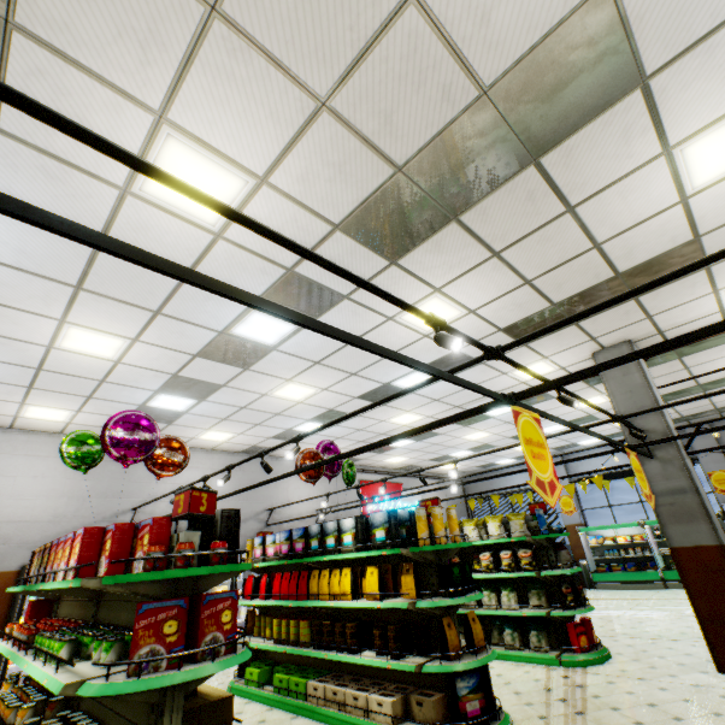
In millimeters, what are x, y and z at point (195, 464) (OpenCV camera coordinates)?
(-4665, 2840, 10889)

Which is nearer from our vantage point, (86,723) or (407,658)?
(86,723)

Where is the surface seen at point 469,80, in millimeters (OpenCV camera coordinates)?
(805, -2133, 2870)

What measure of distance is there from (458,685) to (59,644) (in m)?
3.82

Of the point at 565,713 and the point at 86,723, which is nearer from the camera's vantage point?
the point at 86,723

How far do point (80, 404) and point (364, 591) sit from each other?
643cm

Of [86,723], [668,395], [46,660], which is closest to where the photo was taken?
[46,660]

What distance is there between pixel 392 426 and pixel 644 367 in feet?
19.8

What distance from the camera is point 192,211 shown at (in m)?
3.75

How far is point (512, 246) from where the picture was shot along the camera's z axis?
4.56 meters

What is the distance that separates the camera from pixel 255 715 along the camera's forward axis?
18.2 feet

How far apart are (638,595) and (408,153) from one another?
1495 centimetres

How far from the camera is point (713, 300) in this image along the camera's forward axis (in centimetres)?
608

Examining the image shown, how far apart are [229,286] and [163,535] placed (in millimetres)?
2591

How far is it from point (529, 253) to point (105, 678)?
546 centimetres

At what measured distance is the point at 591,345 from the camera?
718 cm

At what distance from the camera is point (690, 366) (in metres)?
8.62

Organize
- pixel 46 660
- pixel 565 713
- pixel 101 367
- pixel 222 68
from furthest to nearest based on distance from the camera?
pixel 101 367
pixel 565 713
pixel 46 660
pixel 222 68

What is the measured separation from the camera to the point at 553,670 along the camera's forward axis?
6140 millimetres

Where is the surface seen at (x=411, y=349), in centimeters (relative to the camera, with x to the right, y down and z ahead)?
(86, -23, 674)

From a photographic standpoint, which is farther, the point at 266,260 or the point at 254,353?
the point at 254,353

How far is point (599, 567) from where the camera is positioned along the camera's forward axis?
46.5 feet

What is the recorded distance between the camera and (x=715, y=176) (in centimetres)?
387
